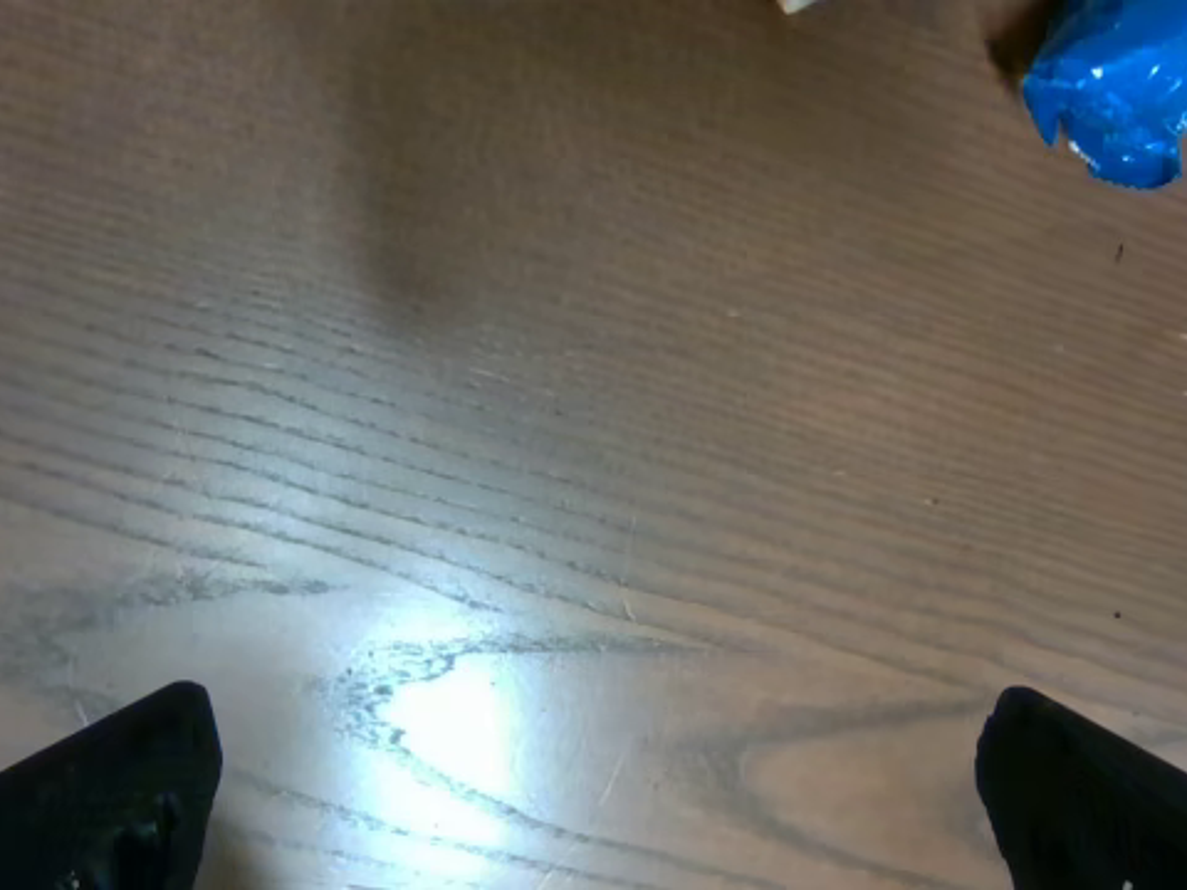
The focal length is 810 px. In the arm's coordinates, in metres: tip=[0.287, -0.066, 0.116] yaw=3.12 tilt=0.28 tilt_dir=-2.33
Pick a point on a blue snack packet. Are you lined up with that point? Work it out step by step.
Blue snack packet: pixel (1141, 58)
Spot straight below the gripper: (501, 456)
Error right in the picture ≈ 0.140 m
Error up in the picture ≈ 0.098 m
Picture right, in the arm's axes = (cos(yaw), sin(yaw)) = (cos(3.12), sin(3.12)) = (-1.000, 0.022)
Picture up, in the arm's axes = (-sin(yaw), cos(yaw)) = (-0.022, -1.000)
Move = error right · picture right + error up · picture up = 0.140 · (-1.000, 0.022) + 0.098 · (-0.022, -1.000) = (-0.142, -0.095) m
Goal = tip + move = (0.287, -0.066) + (-0.142, -0.095) = (0.145, -0.161) m
Length of the move = √((-0.142)² + (-0.095)²) = 0.171 m
Lined up (within 0.02 m)? 0.171 ≥ 0.02, so no
